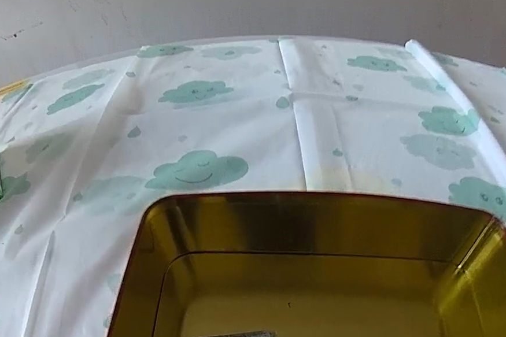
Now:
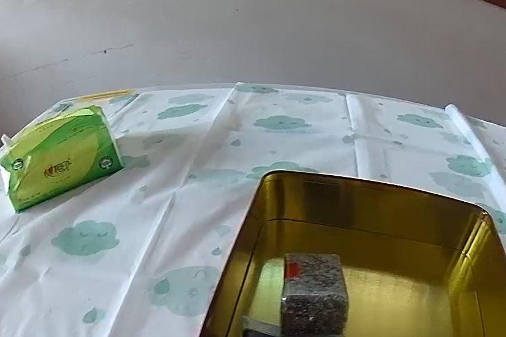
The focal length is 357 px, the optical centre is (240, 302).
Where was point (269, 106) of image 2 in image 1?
[180, 70]
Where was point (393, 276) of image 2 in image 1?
[363, 327]
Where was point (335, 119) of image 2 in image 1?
[266, 75]
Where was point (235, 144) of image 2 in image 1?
[134, 134]
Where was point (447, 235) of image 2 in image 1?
[437, 246]
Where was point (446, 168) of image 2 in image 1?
[420, 128]
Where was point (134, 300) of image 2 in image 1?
out of view
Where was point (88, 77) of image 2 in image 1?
[2, 65]
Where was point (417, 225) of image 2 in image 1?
[395, 242]
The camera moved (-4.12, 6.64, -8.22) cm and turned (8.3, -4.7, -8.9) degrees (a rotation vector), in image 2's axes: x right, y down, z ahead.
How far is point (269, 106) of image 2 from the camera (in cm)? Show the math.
Match in image 1: (180, 70)
Lens distortion: too large to triangulate
Estimated depth ≈ 43.1 cm
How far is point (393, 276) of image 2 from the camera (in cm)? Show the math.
Match in image 1: (363, 327)
Lens distortion: too large to triangulate
Estimated depth ≈ 24.4 cm
